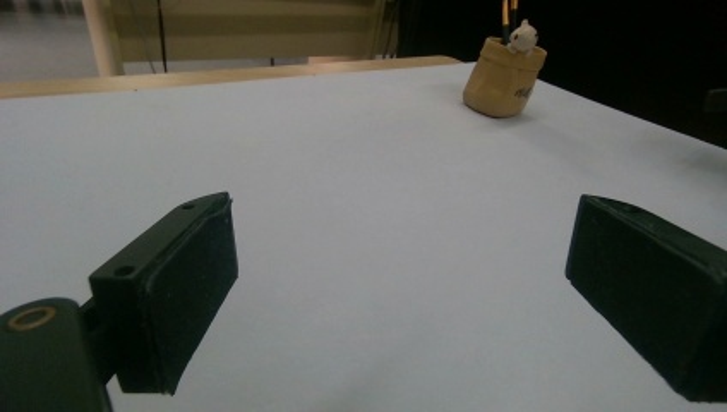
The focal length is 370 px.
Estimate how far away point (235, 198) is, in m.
0.241
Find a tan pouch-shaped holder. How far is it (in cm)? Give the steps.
Pixel: (498, 90)
Edges: (476, 66), (533, 89)
Apparent size = sqrt((533 - 476)^2 + (89 - 66)^2) = 61 px
True size: about 7.5 cm
Distance from the camera = focal length * true size / apparent size = 370 * 7.5 / 61 = 45.5 cm
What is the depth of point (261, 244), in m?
0.211
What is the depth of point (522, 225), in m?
0.271
